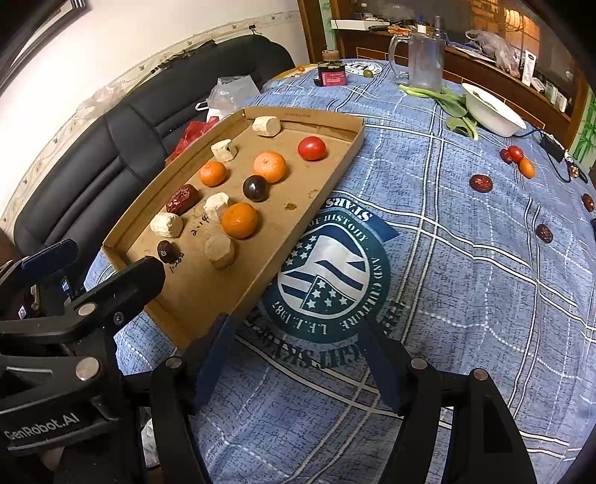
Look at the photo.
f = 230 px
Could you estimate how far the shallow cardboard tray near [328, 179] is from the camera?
0.194 metres
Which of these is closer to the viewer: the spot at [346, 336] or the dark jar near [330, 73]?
the spot at [346, 336]
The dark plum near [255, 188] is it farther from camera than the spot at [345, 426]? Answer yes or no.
yes
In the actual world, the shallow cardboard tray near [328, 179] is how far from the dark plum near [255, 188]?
0.074 metres
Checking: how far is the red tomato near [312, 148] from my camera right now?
0.239 metres
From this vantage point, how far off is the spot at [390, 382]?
0.068 metres
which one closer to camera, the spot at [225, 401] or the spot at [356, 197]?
the spot at [225, 401]
